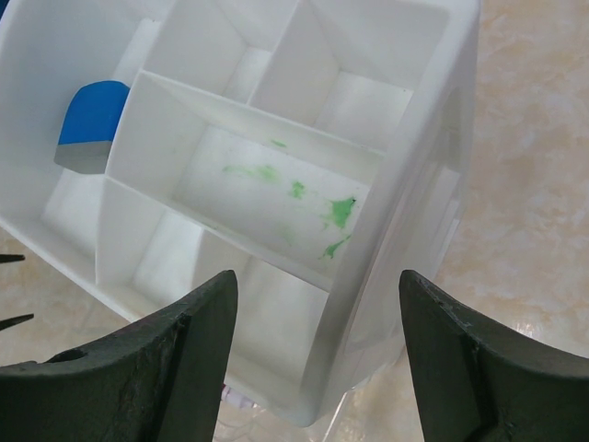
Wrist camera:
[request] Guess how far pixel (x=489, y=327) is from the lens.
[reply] 0.09 m
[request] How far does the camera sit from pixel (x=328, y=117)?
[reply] 0.20 m
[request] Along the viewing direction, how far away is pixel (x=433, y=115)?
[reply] 0.12 m
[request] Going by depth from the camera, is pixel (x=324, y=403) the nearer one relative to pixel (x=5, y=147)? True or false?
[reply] true
